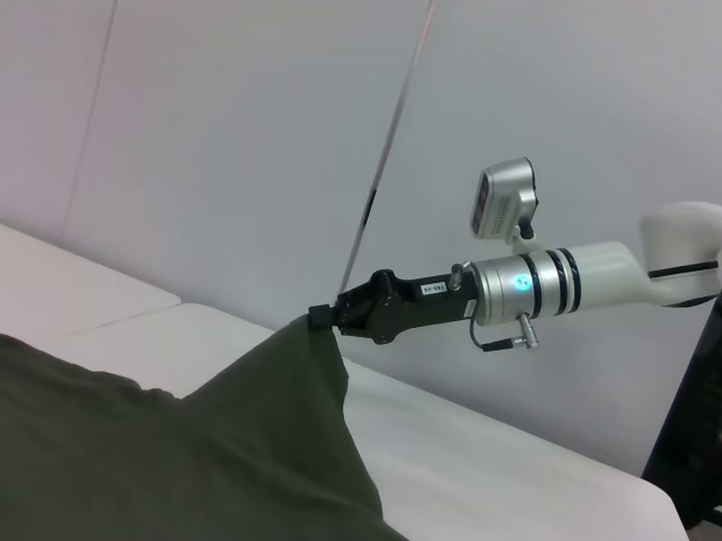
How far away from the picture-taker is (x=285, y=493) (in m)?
0.456

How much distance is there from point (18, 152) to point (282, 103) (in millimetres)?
381

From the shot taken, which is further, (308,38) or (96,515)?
(308,38)

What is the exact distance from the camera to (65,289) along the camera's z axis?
30.36 inches

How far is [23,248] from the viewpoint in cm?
86.9

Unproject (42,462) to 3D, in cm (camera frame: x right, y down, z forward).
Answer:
(-19.1, 11.5, 42.6)

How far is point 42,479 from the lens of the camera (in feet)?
1.346

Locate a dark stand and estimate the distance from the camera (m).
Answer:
[693,451], 2.013 m

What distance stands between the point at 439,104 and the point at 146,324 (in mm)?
408

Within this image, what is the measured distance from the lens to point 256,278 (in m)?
0.871

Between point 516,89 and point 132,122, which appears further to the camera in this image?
point 132,122

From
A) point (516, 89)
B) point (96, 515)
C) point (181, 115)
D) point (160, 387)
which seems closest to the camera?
point (96, 515)

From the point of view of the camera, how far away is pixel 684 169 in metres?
0.735

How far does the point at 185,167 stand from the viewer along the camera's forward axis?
880 millimetres

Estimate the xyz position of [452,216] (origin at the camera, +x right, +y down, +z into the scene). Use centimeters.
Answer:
(11.5, -6.8, 80.0)

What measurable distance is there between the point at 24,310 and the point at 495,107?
536mm

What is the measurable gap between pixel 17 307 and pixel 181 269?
249 mm

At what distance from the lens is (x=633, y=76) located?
2.399 feet
